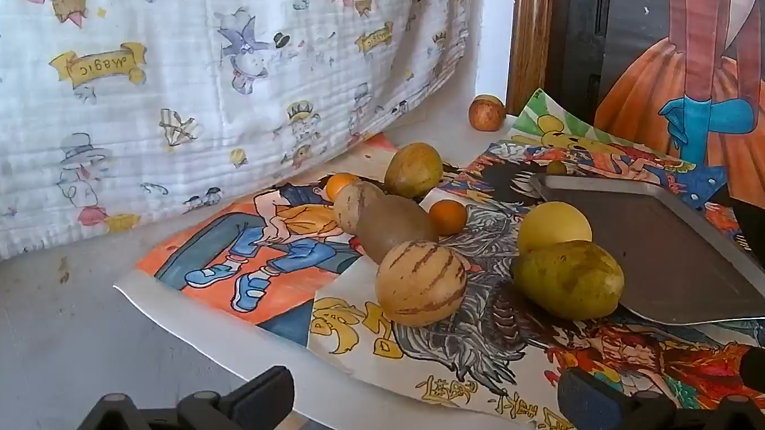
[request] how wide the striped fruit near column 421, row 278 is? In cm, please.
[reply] About 5.1 cm.
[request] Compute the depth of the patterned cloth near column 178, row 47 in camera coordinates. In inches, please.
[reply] About 9.0 in.
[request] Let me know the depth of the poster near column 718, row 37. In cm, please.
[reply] About 67.4 cm.
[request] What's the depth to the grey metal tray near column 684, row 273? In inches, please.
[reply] About 12.8 in.
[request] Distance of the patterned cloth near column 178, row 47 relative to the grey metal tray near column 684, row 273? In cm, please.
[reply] About 45.5 cm.
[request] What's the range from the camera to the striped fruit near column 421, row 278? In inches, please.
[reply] About 8.9 in.
